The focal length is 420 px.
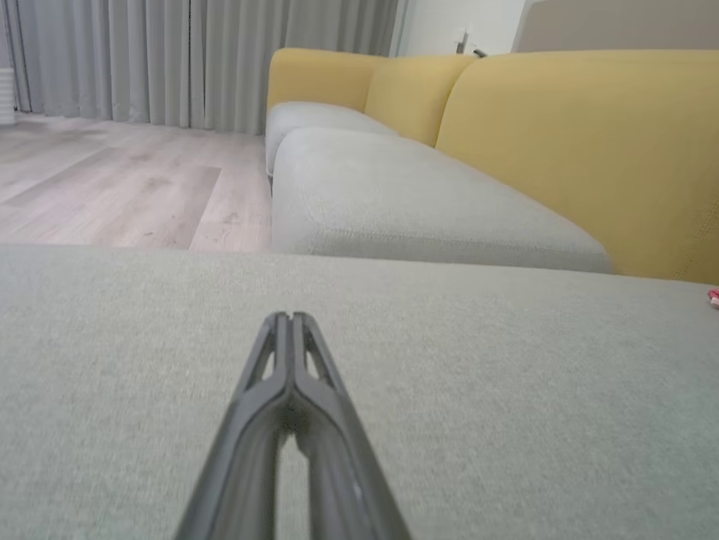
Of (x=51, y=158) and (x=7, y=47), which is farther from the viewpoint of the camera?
(x=7, y=47)

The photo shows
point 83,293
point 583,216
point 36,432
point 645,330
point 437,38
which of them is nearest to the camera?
point 36,432

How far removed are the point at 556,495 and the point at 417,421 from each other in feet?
0.233

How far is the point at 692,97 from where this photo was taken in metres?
0.744

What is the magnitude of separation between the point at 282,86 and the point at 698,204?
2530 mm

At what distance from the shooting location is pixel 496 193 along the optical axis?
2.963ft

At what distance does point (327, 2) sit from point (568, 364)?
11.795ft

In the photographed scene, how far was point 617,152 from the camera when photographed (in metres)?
0.864

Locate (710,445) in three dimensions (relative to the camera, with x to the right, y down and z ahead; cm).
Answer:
(20.2, 10.2, 26.2)

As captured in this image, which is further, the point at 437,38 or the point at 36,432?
the point at 437,38

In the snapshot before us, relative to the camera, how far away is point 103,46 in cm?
295.4

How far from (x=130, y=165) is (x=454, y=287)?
211.6 cm

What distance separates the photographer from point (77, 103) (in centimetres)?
306.1

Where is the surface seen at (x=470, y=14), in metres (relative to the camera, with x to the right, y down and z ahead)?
(0.529, -1.237, 2.170)

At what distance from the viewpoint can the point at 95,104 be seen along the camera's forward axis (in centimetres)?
309.4

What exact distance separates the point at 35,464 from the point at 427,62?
2028 mm

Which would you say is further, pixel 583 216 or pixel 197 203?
pixel 197 203

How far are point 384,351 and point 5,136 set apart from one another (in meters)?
2.997

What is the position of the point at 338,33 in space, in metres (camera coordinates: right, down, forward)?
(-0.173, -1.834, 3.317)

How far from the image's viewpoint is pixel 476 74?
146.6 centimetres

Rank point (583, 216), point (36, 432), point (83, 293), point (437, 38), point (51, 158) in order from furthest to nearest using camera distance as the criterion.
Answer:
point (437, 38), point (51, 158), point (583, 216), point (83, 293), point (36, 432)

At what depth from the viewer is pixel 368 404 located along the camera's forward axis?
0.234 meters

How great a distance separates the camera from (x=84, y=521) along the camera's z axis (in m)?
0.143
